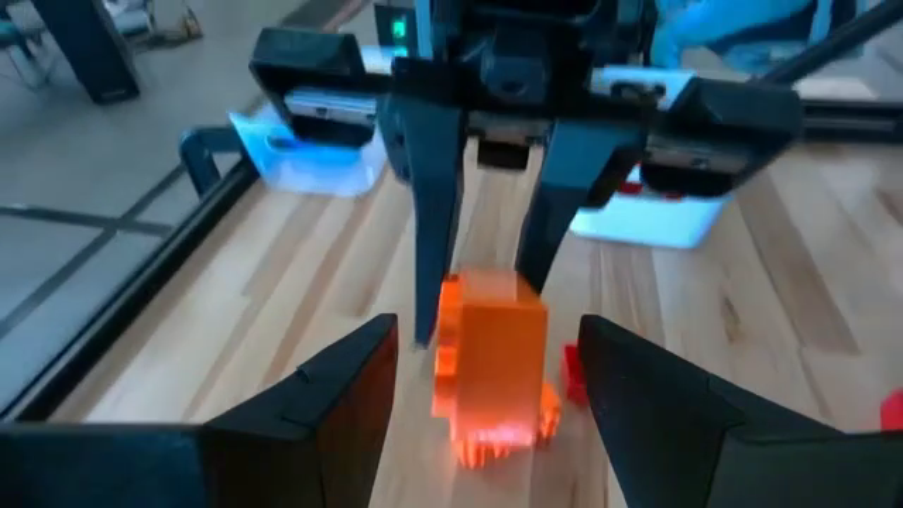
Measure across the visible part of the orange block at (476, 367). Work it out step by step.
True size ≈ 2.4 cm
Edge pixels: (436, 373), (541, 359)
Size in pixels = sqrt((541 - 436)^2 + (373 - 359)^2) = 106 px
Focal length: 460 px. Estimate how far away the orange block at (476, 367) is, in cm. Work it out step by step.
Distance from the camera = focal length * true size / size in pixels = 460 * 2.4 / 106 = 10.4 cm
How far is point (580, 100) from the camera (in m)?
0.146
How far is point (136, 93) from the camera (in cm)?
270.7
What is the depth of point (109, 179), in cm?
205.4
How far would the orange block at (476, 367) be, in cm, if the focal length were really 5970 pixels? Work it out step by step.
Distance from the camera = focal length * true size / size in pixels = 5970 * 2.4 / 106 = 135.2 cm
